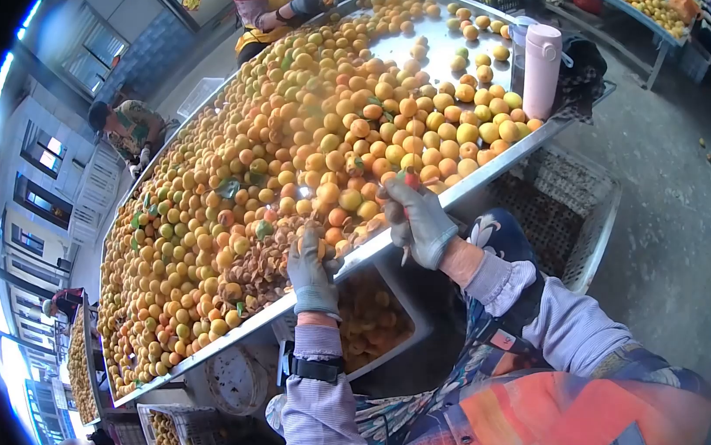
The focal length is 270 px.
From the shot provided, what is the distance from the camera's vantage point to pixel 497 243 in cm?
36.7

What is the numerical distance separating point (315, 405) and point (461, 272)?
23.7 centimetres

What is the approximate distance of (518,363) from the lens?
311mm

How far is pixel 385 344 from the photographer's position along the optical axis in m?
0.64

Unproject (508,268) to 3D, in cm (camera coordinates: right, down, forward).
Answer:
(18.2, 5.5, 28.0)

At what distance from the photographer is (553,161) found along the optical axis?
0.60 metres

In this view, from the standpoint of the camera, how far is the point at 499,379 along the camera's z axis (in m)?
0.29

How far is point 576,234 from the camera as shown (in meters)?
0.66

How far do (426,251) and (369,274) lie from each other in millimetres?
459

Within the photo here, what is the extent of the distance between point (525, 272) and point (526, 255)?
0.11 meters

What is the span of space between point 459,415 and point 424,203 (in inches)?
10.40

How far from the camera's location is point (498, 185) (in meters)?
0.82

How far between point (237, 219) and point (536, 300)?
2.110 ft

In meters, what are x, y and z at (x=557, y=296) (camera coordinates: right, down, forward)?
(0.234, 0.086, 0.238)

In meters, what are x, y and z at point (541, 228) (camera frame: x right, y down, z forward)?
(0.610, 0.019, 0.730)

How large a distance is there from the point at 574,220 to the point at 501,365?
66.1 cm

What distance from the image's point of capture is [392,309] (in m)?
0.69

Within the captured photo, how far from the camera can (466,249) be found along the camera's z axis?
0.29m
